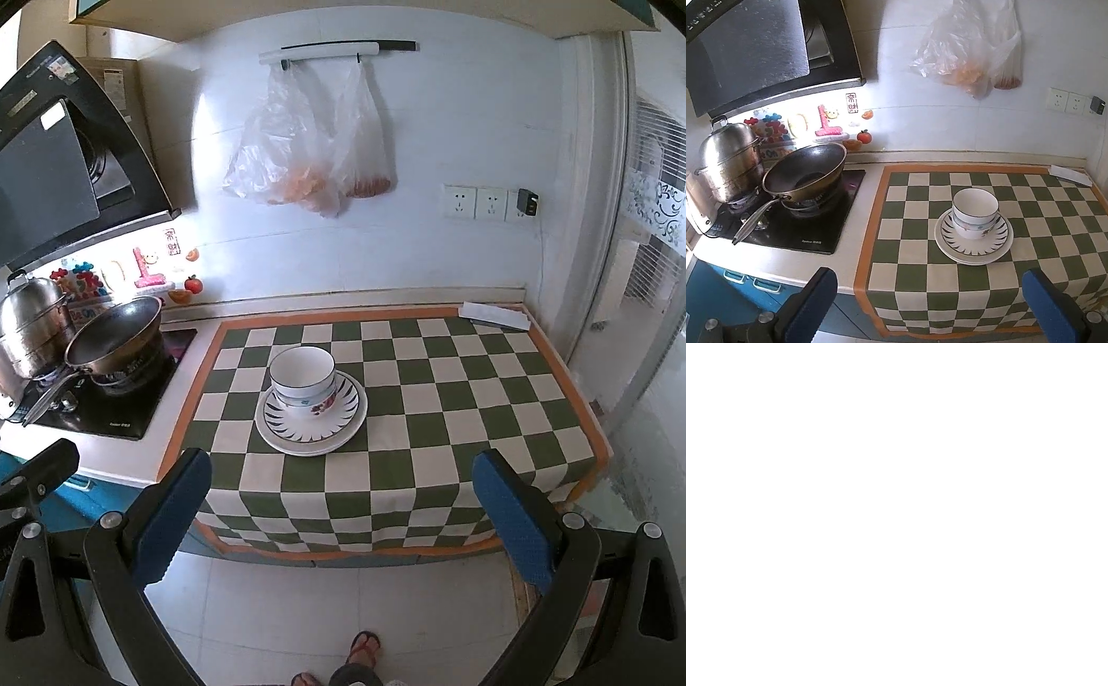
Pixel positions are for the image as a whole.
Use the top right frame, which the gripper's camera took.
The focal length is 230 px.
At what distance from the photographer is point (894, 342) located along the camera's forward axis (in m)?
0.945

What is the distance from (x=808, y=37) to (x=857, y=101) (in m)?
0.313

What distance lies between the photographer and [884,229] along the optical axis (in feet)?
2.095

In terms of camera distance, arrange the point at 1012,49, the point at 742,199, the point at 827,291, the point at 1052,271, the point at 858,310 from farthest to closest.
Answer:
1. the point at 742,199
2. the point at 858,310
3. the point at 1012,49
4. the point at 1052,271
5. the point at 827,291

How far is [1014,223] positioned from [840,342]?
3.626ft

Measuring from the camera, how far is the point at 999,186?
739mm

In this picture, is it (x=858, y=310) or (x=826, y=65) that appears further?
(x=826, y=65)

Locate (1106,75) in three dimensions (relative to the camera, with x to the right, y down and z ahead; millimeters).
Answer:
(775, -418, 543)

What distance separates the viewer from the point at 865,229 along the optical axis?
64.5cm

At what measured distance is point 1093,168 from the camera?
0.735m

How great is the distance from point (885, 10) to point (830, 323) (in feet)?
3.953

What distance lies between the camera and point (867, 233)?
63.2cm

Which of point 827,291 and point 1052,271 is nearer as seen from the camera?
point 827,291

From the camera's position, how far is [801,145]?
955 mm

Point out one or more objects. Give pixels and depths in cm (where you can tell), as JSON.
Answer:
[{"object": "green-and-white checkered cloth", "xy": [1056, 224], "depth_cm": 55.8}, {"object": "white bowl", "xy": [974, 215], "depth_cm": 46.7}, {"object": "wok", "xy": [804, 177], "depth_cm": 79.3}, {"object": "steel steamer pot", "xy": [730, 161]}]

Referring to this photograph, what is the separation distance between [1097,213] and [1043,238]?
0.967 feet

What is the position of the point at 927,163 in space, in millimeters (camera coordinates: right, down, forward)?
(120, -33, 894)

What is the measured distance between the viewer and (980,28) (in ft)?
1.698
